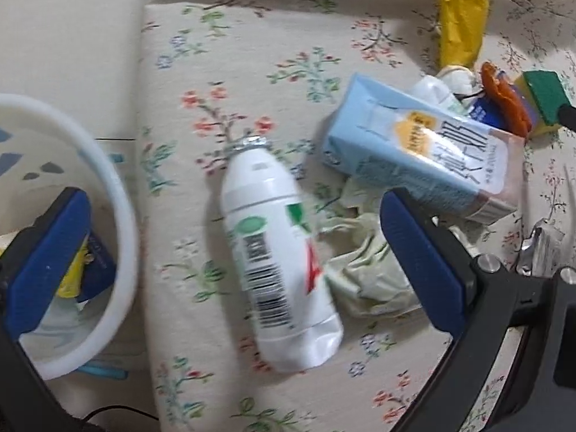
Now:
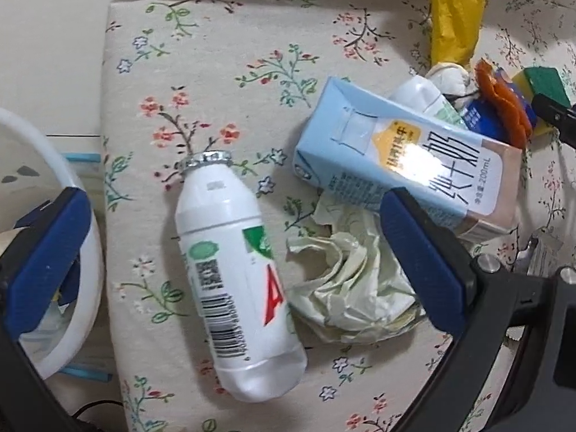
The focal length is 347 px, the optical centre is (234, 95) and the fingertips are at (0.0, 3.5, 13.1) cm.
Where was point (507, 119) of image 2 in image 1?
[509, 116]
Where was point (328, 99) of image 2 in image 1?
[354, 92]
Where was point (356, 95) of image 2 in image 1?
[378, 89]
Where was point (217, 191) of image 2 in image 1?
[261, 171]
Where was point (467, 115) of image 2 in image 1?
[474, 112]
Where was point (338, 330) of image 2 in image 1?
[369, 301]
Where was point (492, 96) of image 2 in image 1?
[495, 95]
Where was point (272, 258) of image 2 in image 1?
[311, 233]
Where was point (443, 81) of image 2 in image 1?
[452, 82]
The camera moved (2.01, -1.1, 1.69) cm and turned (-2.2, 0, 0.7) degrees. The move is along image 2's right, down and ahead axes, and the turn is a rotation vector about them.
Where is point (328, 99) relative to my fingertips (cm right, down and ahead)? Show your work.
Match in image 1: (354, 92)
Lens distortion: too large to triangulate
Estimated depth ~ 16.5 cm
Right of the camera = (x - centre x) * depth / focal length = (328 - 234) * 16.5 / 347 = 4.5 cm
Down from the camera = (y - centre y) * depth / focal length = (99 - 95) * 16.5 / 347 = 0.2 cm
Offset = (right, down, depth) - fingertips = (4.5, 0.2, 16.5) - (0.0, 3.5, 13.1) = (4.5, -3.3, 3.4) cm
Would closing now pinch that exact spot? no
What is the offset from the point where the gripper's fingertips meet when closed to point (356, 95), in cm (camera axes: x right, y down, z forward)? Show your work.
Match in image 1: (378, 89)
Lens distortion: too large to triangulate
Estimated depth ~ 16.5 cm
Right of the camera ~ 6.0 cm
Down from the camera ~ 0.0 cm
Offset = (right, down, depth) - fingertips = (6.0, 0.0, 16.5) - (0.0, 3.5, 13.1) = (6.0, -3.5, 3.4) cm
Would closing now pinch that exact spot? no
